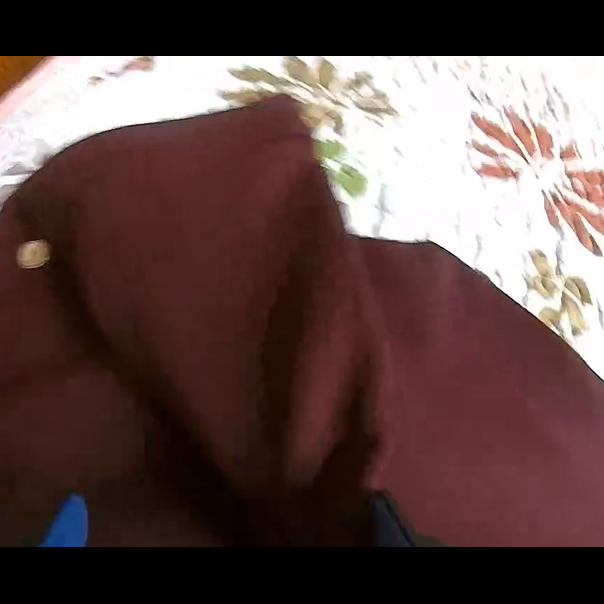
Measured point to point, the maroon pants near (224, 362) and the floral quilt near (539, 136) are 383 millimeters apart.
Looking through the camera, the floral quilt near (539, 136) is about 361 millimeters away.
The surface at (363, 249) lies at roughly 231 millimeters from the camera.
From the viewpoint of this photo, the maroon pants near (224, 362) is 173 millimeters away.
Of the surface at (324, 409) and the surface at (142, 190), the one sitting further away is the surface at (142, 190).
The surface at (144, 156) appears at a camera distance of 211 millimeters.
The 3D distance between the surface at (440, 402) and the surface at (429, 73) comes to 348 millimeters.
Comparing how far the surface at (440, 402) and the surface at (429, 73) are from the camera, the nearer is the surface at (440, 402).
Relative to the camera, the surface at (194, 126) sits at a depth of 226 millimeters.
